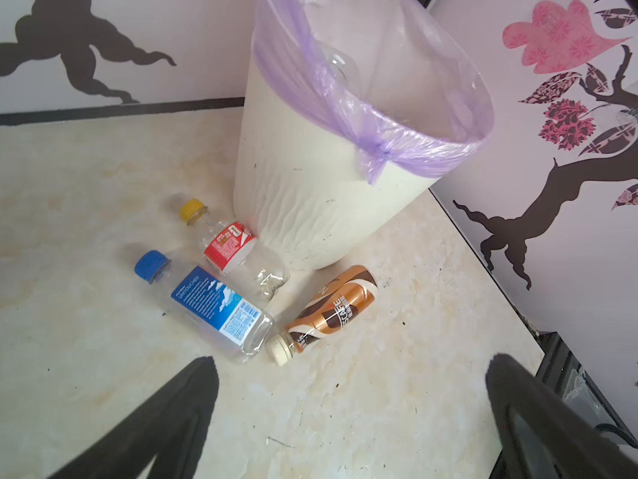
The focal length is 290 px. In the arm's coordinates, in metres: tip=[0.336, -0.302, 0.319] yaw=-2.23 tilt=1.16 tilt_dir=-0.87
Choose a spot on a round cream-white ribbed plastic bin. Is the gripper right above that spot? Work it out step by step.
Round cream-white ribbed plastic bin: pixel (304, 188)
Spot straight below the gripper: (226, 422)
Error right in the image ≈ 0.009 m
Error up in the image ≈ 0.169 m
Image right, in the arm's axes = (cos(yaw), sin(yaw)) = (cos(-2.23), sin(-2.23)) = (-0.612, -0.790)
Image up, in the arm's axes = (-sin(yaw), cos(yaw)) = (0.790, -0.612)
Move = error right × image right + error up × image up = 0.009 × (-0.612, -0.790) + 0.169 × (0.790, -0.612) = (0.128, -0.111) m
New position = tip + move = (0.336, -0.302) + (0.128, -0.111) = (0.464, -0.413) m
Distance to move = √(0.128² + (-0.111)²) = 0.169 m
Lined up (within 0.02 m)? 0.169 ≥ 0.02, so no
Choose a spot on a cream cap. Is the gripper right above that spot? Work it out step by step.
Cream cap: pixel (280, 350)
Spot straight below the gripper: (226, 422)
Error right in the image ≈ 0.044 m
Error up in the image ≈ 0.068 m
Image right, in the arm's axes = (cos(yaw), sin(yaw)) = (cos(-2.23), sin(-2.23)) = (-0.612, -0.790)
Image up, in the arm's axes = (-sin(yaw), cos(yaw)) = (0.790, -0.612)
Move = error right × image right + error up × image up = 0.044 × (-0.612, -0.790) + 0.068 × (0.790, -0.612) = (0.027, -0.076) m
New position = tip + move = (0.336, -0.302) + (0.027, -0.076) = (0.363, -0.378) m
Distance to move = √(0.027² + (-0.076)²) = 0.081 m
Lined up (within 0.02 m)? 0.081 ≥ 0.02, so no
